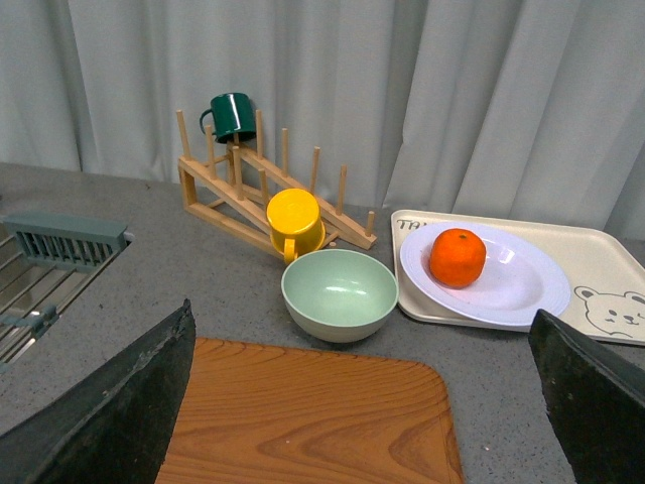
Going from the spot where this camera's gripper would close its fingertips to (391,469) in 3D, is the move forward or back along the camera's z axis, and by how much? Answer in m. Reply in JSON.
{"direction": "forward", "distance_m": 0.240}

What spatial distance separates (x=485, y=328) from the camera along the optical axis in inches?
20.01

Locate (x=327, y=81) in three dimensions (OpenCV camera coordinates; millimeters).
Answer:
(8, -272, 652)

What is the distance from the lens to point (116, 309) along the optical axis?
1.639 ft

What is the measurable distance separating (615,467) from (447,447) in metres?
0.325

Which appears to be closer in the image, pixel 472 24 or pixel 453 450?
pixel 453 450

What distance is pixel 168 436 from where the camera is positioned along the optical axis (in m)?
0.087

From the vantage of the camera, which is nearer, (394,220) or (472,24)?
(472,24)

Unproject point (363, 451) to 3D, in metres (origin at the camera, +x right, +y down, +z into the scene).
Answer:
(0.036, 0.179, 0.353)

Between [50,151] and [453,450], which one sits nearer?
[453,450]

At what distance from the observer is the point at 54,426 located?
0.062m

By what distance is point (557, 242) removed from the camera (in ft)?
2.308

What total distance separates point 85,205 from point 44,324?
293 mm

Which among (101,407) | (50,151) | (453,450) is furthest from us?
(50,151)

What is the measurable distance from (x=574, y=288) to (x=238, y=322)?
48.5 centimetres

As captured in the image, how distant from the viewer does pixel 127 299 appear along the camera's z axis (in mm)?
515

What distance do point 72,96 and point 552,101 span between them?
84.5cm

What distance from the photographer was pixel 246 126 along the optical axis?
0.683 meters

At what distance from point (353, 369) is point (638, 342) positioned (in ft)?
1.223

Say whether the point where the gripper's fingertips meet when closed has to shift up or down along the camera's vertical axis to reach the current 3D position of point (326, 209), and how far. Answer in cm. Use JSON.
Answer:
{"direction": "up", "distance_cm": 8.1}

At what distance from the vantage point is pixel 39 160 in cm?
82.3

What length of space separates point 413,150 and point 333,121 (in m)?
0.145

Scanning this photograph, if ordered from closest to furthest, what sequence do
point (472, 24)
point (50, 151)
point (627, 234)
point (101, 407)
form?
point (101, 407)
point (472, 24)
point (627, 234)
point (50, 151)

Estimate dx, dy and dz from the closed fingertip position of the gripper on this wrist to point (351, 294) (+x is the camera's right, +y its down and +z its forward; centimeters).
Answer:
(2.7, 4.2, 42.3)

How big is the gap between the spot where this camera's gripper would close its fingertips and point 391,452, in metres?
0.304

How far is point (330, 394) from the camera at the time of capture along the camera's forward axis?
401 mm

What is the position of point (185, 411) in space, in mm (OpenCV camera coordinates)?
(-128, 153, 376)
